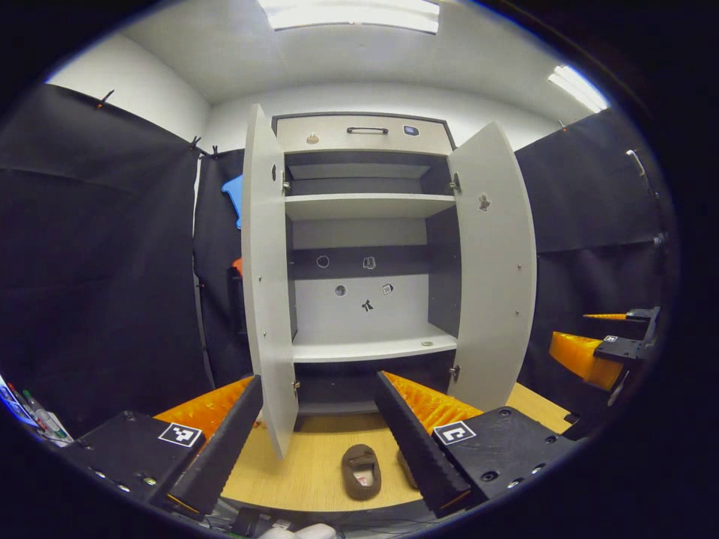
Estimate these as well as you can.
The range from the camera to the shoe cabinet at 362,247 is 83.9 cm.
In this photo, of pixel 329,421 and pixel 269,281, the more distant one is pixel 329,421.
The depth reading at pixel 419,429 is 8.0 cm.
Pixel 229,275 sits 102.8 cm from the camera.
